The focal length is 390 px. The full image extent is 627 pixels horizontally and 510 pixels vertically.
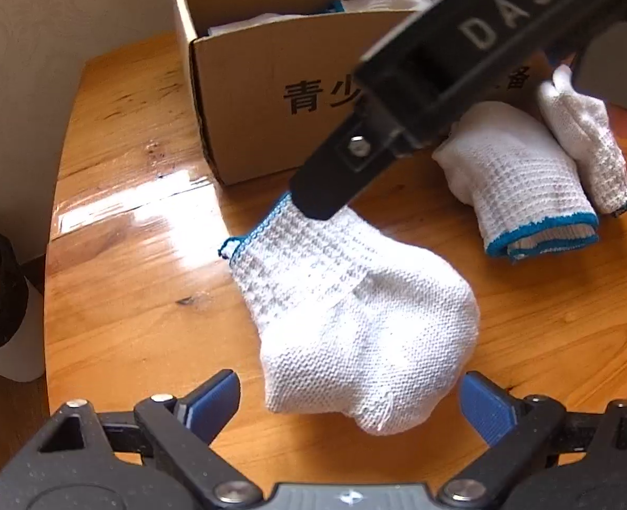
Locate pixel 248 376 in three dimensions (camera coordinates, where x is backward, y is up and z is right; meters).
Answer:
(-0.190, -0.061, -0.034)

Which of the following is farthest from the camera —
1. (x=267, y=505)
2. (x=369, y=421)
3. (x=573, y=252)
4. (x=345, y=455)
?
(x=573, y=252)

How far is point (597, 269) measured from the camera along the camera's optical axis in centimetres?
22.1

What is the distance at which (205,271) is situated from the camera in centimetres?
22.3

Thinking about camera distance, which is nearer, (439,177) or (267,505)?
(267,505)

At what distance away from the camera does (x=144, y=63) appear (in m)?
0.359

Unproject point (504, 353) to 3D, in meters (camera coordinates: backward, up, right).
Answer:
(-0.193, -0.054, 0.105)

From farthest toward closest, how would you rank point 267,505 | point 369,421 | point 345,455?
point 345,455, point 369,421, point 267,505

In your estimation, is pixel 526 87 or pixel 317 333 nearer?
pixel 317 333

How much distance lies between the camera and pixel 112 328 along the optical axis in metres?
0.205

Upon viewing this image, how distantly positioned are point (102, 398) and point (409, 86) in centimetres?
20.8

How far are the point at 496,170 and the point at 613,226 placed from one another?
13.2 cm

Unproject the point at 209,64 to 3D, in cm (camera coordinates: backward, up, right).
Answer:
(-17.9, 9.8, -5.5)

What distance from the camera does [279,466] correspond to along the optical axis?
16.5 cm

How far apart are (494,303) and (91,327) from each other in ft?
0.784

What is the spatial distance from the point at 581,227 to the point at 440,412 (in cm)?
14.6

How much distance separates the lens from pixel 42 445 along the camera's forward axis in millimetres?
64

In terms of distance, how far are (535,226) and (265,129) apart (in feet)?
0.554

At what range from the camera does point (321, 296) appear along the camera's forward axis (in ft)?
0.539

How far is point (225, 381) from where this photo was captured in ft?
0.437

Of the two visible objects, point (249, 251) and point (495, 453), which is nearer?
point (495, 453)

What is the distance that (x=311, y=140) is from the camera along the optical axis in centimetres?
24.9

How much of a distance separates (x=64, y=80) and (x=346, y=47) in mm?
560
